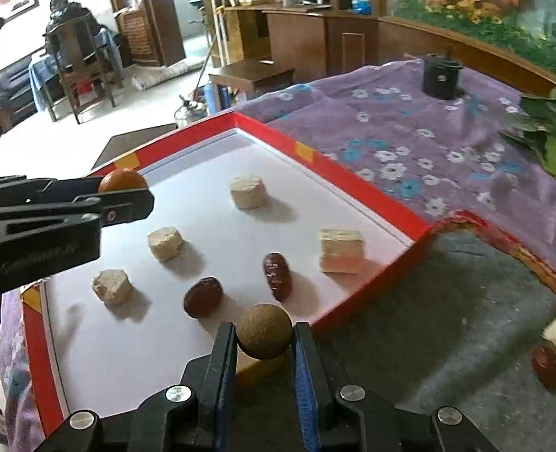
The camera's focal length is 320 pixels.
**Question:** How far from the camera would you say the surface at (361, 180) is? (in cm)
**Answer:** 23.7

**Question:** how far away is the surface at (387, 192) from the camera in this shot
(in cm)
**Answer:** 27.8

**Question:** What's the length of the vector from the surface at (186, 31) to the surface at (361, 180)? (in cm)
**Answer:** 438.9

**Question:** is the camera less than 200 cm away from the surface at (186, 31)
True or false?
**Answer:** False

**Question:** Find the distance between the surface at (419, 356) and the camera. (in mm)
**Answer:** 164

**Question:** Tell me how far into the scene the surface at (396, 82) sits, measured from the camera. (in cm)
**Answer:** 46.6

